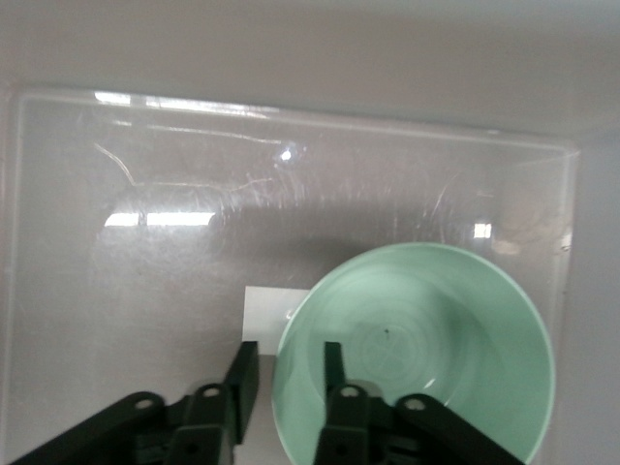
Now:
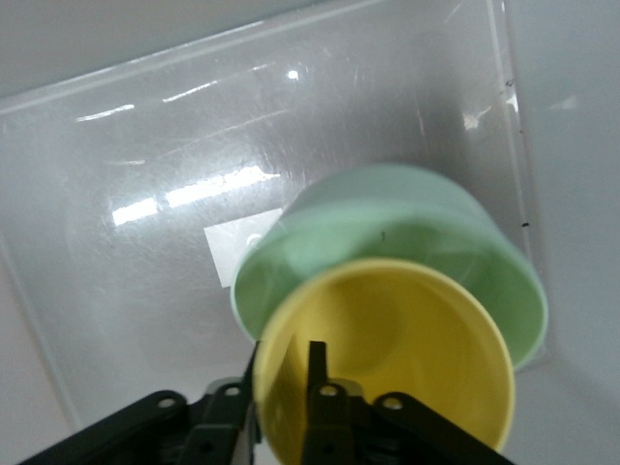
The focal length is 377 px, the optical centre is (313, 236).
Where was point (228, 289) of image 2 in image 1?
hidden
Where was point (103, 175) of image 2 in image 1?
[163, 199]
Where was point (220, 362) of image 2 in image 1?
hidden
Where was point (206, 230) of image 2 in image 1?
[248, 288]
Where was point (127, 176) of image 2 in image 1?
[188, 209]
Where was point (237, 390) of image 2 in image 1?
on the gripper
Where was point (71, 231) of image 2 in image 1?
[101, 242]
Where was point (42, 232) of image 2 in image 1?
[67, 234]
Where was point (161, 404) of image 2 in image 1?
on the gripper
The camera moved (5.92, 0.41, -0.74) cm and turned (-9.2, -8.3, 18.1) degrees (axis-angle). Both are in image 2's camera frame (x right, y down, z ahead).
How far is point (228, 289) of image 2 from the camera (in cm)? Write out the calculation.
In image 1: hidden, so can't triangulate
Depth ≈ 21.6 cm
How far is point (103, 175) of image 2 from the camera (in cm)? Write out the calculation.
In image 1: (163, 199)
Lens distortion: small
Without the rotation = (163, 199) rotated by (9.2, 8.3, -18.1) degrees = (207, 180)
Parallax in x = 207 - 103 = 104 px
Pixels from centre = 207 - 313 = -106 px
Depth = (focal length * move right - pixels from centre * move ahead) / parallax = (377 * 5.92 - (-106) * (-0.74)) / 104 = (2231.84 - 78.44) / 104 = 2153.4 / 104 = 20.7 cm
